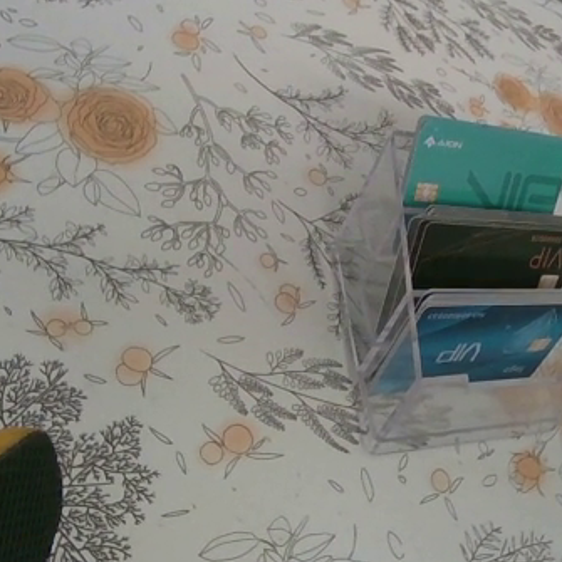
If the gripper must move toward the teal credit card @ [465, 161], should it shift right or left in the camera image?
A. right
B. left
A
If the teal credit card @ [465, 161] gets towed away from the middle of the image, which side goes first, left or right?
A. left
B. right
B
